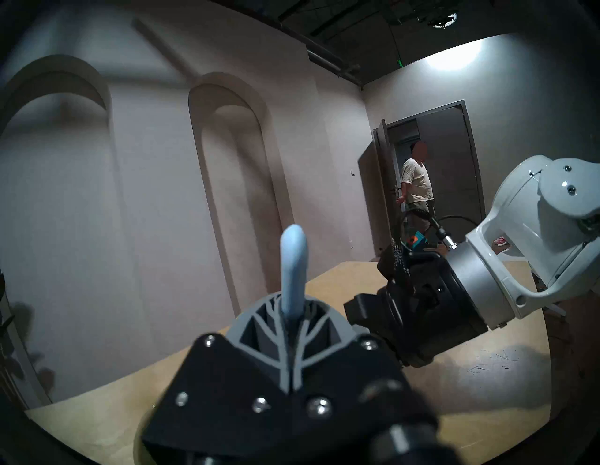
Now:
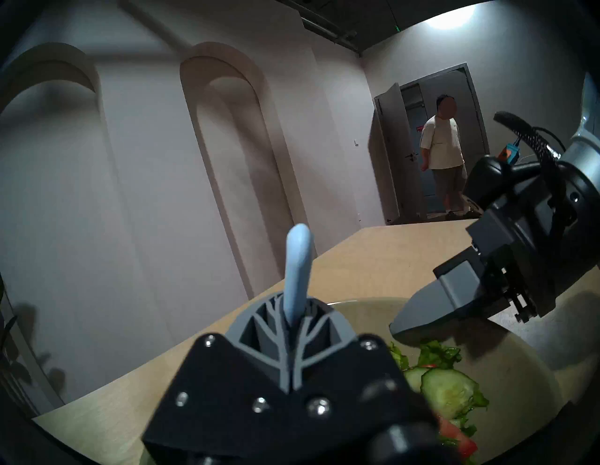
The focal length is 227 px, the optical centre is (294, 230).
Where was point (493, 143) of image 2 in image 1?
[485, 179]
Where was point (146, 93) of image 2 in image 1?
[155, 117]
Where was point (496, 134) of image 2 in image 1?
[489, 171]
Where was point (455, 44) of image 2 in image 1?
[454, 81]
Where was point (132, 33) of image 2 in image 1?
[145, 55]
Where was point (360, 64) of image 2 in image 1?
[361, 97]
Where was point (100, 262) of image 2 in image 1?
[97, 272]
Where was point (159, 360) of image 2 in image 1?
[149, 370]
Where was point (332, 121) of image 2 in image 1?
[330, 152]
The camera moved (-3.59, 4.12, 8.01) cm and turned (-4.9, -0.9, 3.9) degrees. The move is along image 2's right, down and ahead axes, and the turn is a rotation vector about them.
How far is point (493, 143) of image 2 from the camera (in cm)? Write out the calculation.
In image 1: (485, 179)
Lens distortion: too large to triangulate
Depth ≈ 280.7 cm
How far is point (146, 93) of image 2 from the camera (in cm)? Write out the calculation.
In image 1: (155, 117)
Lens distortion: too large to triangulate
Depth ≈ 116.7 cm
